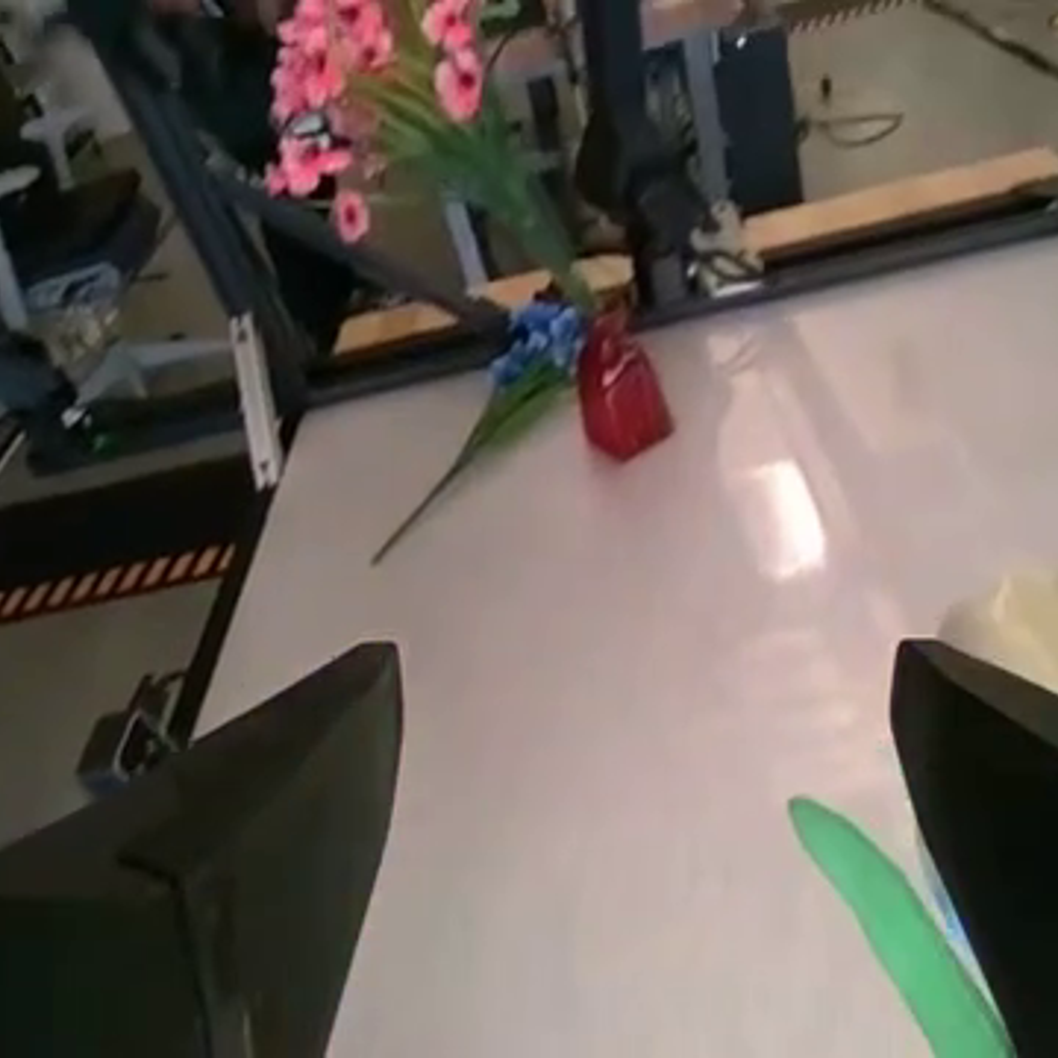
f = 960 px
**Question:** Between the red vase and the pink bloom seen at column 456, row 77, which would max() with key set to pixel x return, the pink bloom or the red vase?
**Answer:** the red vase

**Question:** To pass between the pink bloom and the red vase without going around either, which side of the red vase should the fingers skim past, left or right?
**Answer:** left

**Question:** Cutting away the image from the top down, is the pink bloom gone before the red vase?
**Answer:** yes

